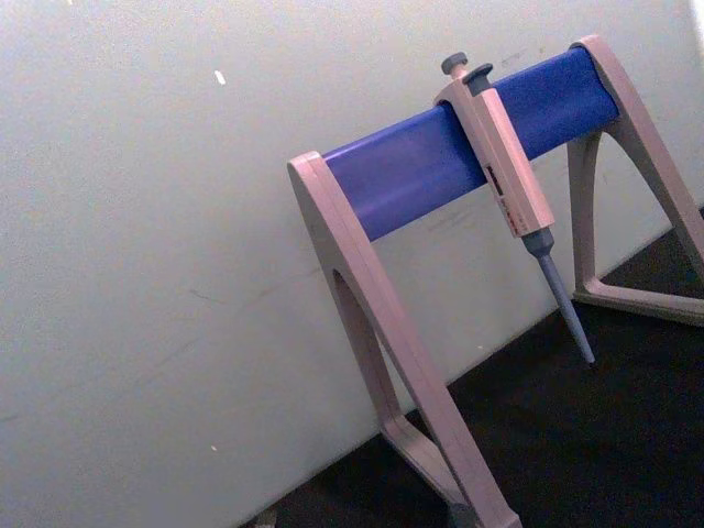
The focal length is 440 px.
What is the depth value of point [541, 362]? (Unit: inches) ~14.9 inches
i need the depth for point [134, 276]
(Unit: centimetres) ~34.7 centimetres
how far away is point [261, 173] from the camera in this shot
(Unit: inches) ~14.4 inches
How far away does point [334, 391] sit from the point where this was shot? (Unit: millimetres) ~420 millimetres
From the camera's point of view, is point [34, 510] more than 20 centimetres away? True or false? true
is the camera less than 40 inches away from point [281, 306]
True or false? true
